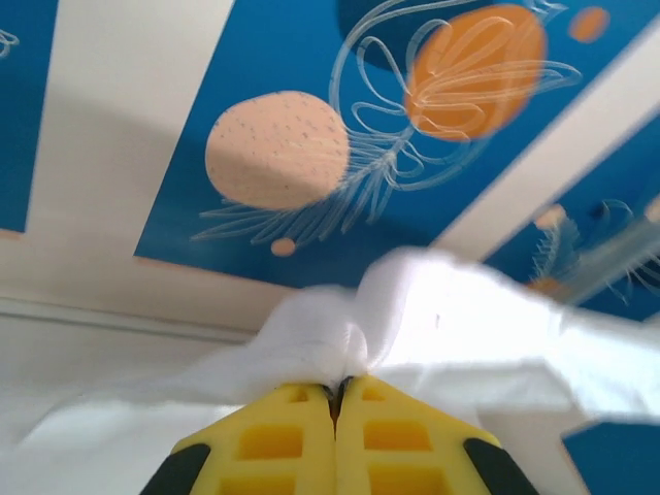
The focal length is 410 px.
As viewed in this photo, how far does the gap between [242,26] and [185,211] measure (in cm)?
23.8

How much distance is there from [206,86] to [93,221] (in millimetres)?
231

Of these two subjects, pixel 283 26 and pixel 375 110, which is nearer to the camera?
pixel 283 26

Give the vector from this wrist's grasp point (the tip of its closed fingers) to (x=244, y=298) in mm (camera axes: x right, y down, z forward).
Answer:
(-143, 50, 577)

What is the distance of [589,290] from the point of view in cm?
82.4

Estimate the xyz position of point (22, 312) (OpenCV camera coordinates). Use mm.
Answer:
(-423, 91, 550)

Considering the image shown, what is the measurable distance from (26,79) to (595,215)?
811 millimetres

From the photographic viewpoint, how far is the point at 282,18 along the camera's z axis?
368 millimetres

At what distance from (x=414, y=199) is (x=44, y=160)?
1.471 ft

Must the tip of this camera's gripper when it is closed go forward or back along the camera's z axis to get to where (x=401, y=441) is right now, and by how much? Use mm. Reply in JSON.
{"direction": "back", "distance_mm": 21}

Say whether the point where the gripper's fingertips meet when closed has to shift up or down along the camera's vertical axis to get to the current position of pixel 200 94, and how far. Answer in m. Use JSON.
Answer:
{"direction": "up", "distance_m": 0.188}

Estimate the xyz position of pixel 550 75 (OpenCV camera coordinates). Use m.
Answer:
(0.256, -0.200, 0.469)

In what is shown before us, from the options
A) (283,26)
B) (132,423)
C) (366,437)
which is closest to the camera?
(366,437)

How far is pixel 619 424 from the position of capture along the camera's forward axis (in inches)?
29.10

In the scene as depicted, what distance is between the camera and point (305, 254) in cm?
62.0

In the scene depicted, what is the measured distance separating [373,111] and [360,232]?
0.647ft

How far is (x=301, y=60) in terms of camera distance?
0.400 meters

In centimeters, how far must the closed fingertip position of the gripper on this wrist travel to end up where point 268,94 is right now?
38.4

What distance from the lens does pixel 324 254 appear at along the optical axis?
2.061 feet

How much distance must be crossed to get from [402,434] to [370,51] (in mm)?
407

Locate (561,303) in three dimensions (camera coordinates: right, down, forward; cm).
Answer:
(49.4, 12.1, 86.0)

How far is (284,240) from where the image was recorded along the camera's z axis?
0.587m

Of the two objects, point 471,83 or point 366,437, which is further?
point 471,83

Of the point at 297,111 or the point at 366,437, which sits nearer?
the point at 366,437

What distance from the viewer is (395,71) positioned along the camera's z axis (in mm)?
428

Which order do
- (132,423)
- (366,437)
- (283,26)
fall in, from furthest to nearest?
(132,423) → (283,26) → (366,437)

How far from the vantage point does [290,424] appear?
72mm
